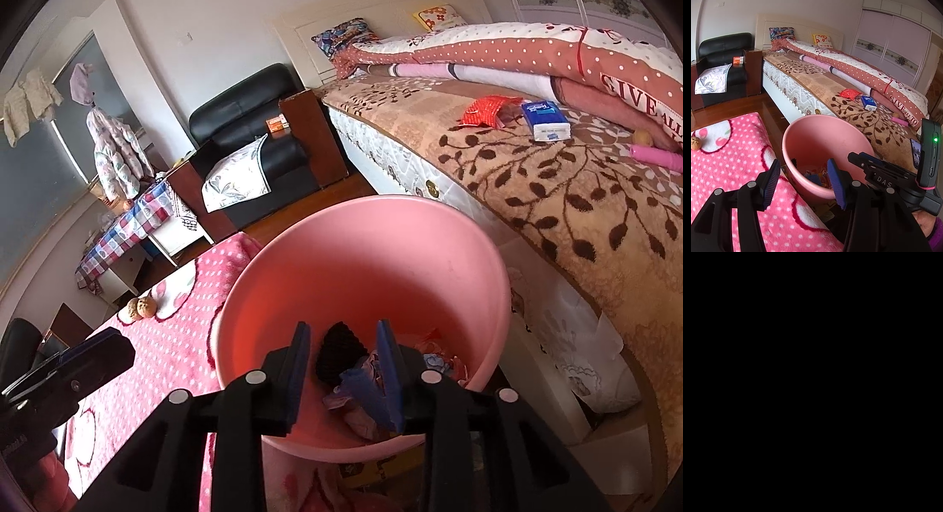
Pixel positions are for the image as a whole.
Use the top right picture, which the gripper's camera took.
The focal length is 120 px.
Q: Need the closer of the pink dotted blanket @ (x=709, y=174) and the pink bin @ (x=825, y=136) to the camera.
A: the pink dotted blanket
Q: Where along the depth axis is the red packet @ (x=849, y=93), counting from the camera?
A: about 19.9 inches
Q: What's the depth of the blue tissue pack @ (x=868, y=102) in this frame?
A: about 18.8 inches
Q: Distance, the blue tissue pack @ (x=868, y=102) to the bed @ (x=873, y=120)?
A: about 3.4 inches
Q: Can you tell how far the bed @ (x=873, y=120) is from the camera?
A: about 17.2 inches
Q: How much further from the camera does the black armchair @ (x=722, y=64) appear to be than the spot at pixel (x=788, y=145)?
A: about 29.9 inches
